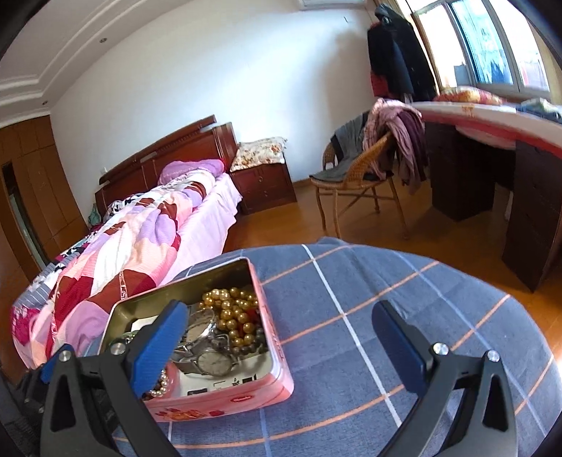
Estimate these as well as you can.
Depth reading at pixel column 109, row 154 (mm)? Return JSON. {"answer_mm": 2099}
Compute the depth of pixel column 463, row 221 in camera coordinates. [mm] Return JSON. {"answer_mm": 1100}
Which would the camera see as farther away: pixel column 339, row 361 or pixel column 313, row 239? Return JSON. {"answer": "pixel column 313, row 239"}
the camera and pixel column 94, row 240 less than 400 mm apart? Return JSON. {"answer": false}
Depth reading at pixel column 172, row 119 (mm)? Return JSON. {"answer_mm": 2028}
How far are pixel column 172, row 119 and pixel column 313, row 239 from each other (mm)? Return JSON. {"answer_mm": 1986}
